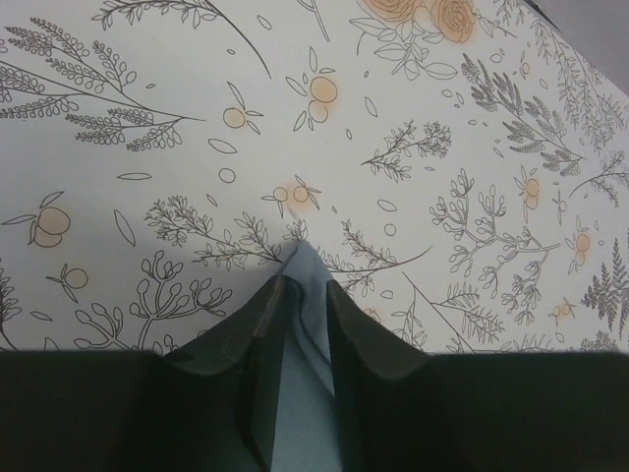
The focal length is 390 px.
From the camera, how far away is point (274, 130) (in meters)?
0.157

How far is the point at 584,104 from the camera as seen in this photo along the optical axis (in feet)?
0.777

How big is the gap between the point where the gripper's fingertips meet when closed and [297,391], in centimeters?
4.6

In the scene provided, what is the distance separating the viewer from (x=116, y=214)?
135 millimetres

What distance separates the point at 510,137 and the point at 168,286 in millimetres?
193

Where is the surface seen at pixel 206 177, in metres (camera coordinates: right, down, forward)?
(-0.038, -0.024, 0.147)

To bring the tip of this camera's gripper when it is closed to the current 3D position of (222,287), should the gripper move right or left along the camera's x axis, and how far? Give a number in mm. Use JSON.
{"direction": "left", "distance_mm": 31}

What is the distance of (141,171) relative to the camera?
13.7cm

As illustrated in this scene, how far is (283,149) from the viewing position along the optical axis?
0.159 metres

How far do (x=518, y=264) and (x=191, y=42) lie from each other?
199 millimetres

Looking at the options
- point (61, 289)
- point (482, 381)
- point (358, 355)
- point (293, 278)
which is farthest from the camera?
point (293, 278)

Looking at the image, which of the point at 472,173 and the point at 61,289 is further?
the point at 472,173

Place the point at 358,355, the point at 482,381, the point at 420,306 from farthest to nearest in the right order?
the point at 420,306 > the point at 358,355 > the point at 482,381

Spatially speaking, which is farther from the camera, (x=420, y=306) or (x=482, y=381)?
(x=420, y=306)

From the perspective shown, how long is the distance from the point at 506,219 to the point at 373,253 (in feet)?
0.290

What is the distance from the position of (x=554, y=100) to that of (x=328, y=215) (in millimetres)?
165

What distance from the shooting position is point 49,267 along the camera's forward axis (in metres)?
0.127

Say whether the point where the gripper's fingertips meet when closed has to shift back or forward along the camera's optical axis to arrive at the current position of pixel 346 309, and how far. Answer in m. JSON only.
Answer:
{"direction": "back", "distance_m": 0.042}

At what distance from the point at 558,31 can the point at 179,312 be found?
263 mm

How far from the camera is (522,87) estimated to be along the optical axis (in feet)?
0.703

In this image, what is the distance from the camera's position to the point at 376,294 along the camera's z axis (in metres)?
0.179

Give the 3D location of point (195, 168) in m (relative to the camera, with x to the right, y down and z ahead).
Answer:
(-0.042, -0.027, 0.145)

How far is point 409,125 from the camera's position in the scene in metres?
0.184

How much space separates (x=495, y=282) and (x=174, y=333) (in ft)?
0.548

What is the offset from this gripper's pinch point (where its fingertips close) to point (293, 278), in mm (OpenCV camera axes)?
(-4, -2, 11)

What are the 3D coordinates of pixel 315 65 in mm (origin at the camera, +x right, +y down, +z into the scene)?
(4, -74, 163)

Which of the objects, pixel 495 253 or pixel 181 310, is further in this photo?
pixel 495 253
